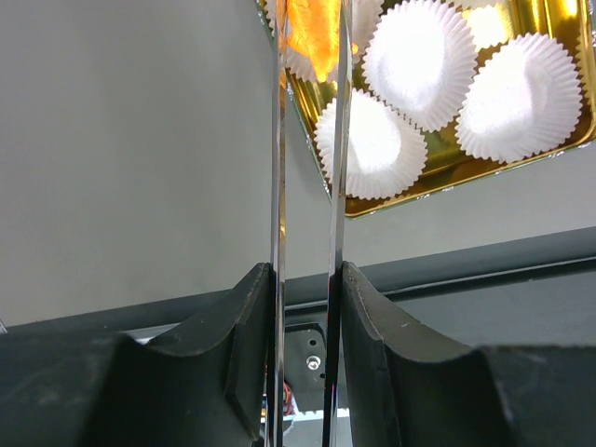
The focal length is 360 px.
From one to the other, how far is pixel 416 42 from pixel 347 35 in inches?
2.14

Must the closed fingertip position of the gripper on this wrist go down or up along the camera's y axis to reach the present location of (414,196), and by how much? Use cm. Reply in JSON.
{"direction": "up", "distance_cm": 3.9}

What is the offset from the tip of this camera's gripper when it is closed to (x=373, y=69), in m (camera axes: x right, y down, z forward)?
(0.045, -0.119, 0.084)

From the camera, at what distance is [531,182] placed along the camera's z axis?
28.1 cm

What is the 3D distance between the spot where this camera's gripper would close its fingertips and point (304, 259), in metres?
0.178

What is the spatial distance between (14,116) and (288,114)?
9.22 inches

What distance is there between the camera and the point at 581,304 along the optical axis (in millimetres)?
309

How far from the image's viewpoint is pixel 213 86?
0.279 metres

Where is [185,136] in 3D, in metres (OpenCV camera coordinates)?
(-0.095, -0.071, 0.296)

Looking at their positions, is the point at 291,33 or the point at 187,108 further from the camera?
the point at 187,108

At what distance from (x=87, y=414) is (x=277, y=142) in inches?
10.35

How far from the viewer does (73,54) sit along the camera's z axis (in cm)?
28.1

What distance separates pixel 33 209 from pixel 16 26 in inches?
6.04

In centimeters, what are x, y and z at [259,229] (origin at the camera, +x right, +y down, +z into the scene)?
(-3.8, 0.5, 32.0)

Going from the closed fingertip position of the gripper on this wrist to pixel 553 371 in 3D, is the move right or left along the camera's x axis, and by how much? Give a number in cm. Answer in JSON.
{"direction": "right", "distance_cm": 2.1}

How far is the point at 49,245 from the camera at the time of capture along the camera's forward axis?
13.67 inches

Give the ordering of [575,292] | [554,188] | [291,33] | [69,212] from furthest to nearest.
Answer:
[69,212], [575,292], [554,188], [291,33]

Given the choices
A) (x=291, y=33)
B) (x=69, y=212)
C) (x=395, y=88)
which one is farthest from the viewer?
(x=69, y=212)

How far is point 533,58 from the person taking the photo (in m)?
0.221

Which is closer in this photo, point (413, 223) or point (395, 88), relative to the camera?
point (395, 88)

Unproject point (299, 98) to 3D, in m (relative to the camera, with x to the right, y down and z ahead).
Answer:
(-0.002, -0.088, 0.253)

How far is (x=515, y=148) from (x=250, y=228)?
21.0cm

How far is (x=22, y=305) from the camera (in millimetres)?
380

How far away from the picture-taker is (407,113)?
0.240 metres

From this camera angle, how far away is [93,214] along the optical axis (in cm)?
33.2

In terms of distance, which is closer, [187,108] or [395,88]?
[395,88]

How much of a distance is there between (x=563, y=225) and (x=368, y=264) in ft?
0.525
